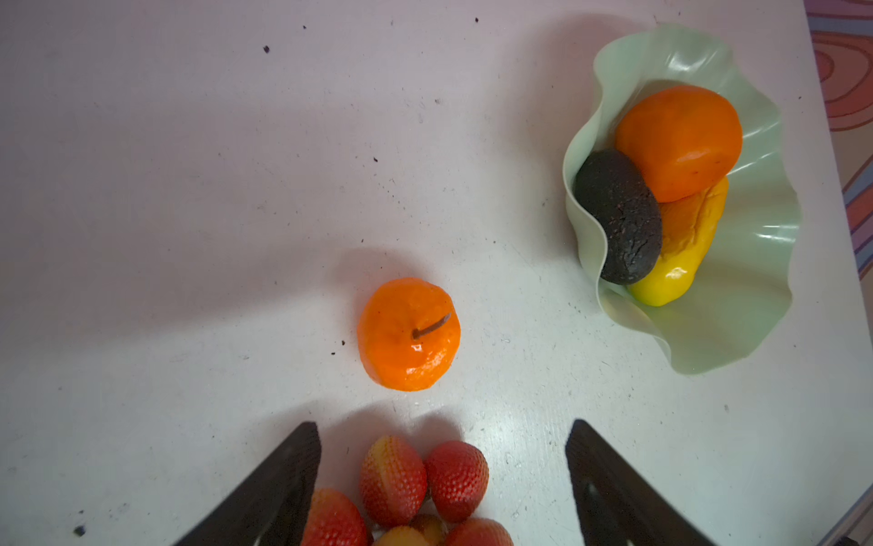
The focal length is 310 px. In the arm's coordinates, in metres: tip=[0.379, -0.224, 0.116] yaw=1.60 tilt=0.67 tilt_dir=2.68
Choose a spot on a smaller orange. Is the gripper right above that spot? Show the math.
Smaller orange: pixel (407, 326)
Where the gripper would land: (391, 389)
Error right in the picture ≈ 0.007 m
Error up in the picture ≈ 0.030 m
Picture right, in the arm's axes = (cos(yaw), sin(yaw)) = (cos(1.60), sin(1.60)) = (-0.029, 1.000)
Picture up, in the arm's axes = (-sin(yaw), cos(yaw)) = (-1.000, -0.029)
Move = error right × picture right + error up × picture up = 0.007 × (-0.029, 1.000) + 0.030 × (-1.000, -0.029) = (-0.030, 0.006) m
New position = tip + move = (0.379, -0.224) + (-0.030, 0.006) = (0.349, -0.218) m
Length of the move = √((-0.030)² + 0.006²) = 0.031 m
Lined up (within 0.02 m)? 0.031 ≥ 0.02, so no
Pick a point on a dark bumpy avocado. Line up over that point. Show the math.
Dark bumpy avocado: pixel (610, 190)
Where the gripper would land: (391, 389)
Error right in the picture ≈ 0.150 m
Error up in the picture ≈ 0.113 m
Picture right, in the arm's axes = (cos(yaw), sin(yaw)) = (cos(1.60), sin(1.60)) = (-0.029, 1.000)
Picture up, in the arm's axes = (-sin(yaw), cos(yaw)) = (-1.000, -0.029)
Move = error right × picture right + error up × picture up = 0.150 × (-0.029, 1.000) + 0.113 × (-1.000, -0.029) = (-0.117, 0.147) m
New position = tip + move = (0.379, -0.224) + (-0.117, 0.147) = (0.262, -0.077) m
Length of the move = √((-0.117)² + 0.147²) = 0.188 m
Lined up before the move (within 0.02 m)? 0.188 ≥ 0.02, so no
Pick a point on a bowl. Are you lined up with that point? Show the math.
Bowl: pixel (707, 328)
Where the gripper would land: (391, 389)
Error right in the picture ≈ 0.245 m
Error up in the picture ≈ 0.021 m
Picture right, in the arm's axes = (cos(yaw), sin(yaw)) = (cos(1.60), sin(1.60)) = (-0.029, 1.000)
Picture up, in the arm's axes = (-sin(yaw), cos(yaw)) = (-1.000, -0.029)
Move = error right × picture right + error up × picture up = 0.245 × (-0.029, 1.000) + 0.021 × (-1.000, -0.029) = (-0.028, 0.244) m
New position = tip + move = (0.379, -0.224) + (-0.028, 0.244) = (0.351, 0.020) m
Length of the move = √((-0.028)² + 0.244²) = 0.246 m
Lined up (within 0.02 m)? 0.246 ≥ 0.02, so no
